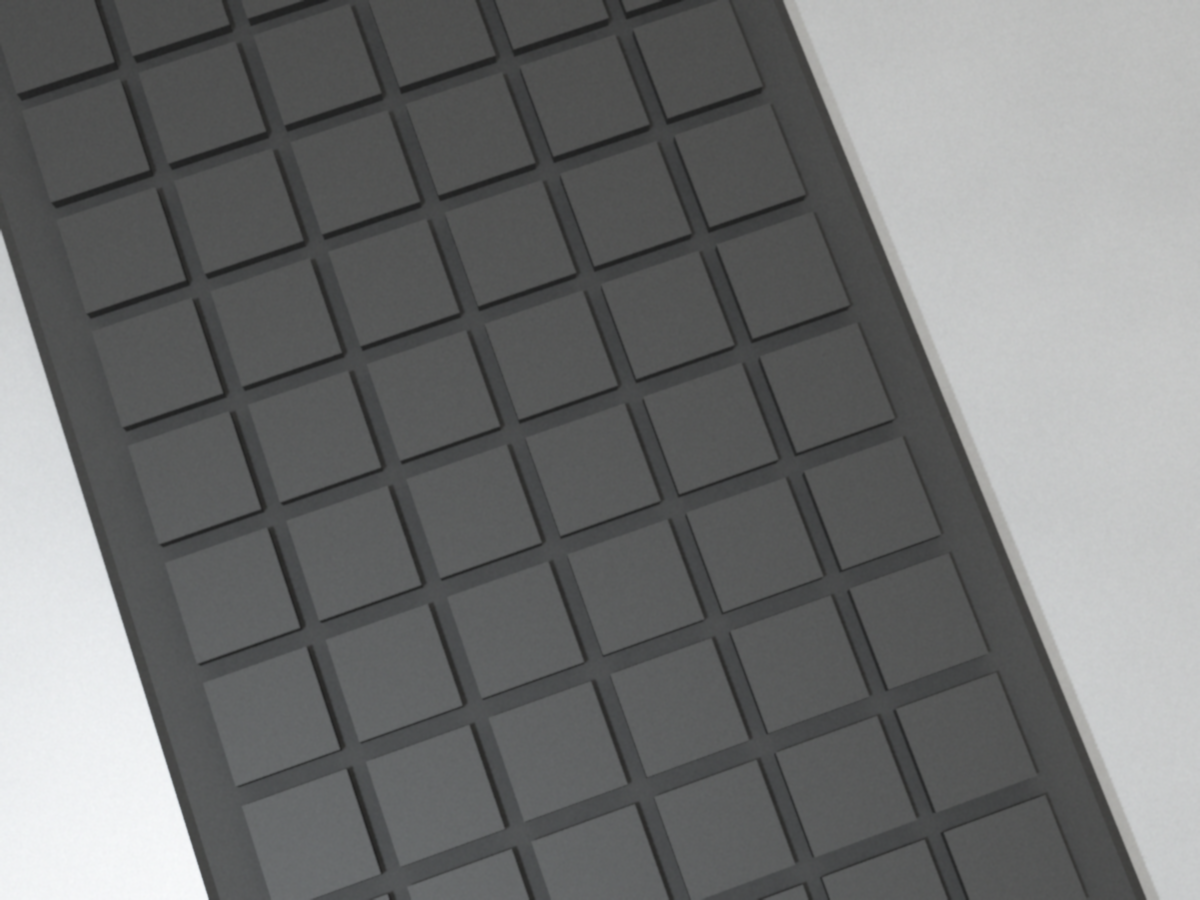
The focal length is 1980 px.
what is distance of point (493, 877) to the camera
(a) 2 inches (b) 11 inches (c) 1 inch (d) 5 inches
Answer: (b)
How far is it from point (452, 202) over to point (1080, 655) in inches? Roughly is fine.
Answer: 5 inches
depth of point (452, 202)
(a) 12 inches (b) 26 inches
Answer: (a)
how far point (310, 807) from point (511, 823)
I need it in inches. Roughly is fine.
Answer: 1 inch
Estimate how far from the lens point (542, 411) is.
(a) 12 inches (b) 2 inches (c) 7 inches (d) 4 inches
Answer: (a)
